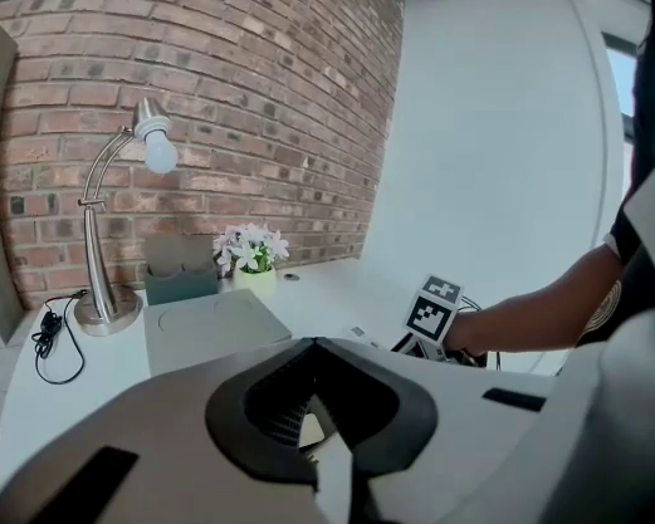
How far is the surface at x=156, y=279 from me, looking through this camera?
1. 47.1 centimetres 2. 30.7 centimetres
2
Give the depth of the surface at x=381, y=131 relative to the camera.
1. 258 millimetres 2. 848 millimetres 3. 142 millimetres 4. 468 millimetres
2
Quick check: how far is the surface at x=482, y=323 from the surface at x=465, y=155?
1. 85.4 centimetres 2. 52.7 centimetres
1
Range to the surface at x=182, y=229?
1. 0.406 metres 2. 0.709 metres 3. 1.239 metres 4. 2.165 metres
1
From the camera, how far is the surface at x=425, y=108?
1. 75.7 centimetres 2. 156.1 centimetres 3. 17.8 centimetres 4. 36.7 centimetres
1
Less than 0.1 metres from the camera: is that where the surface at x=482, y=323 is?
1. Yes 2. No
2
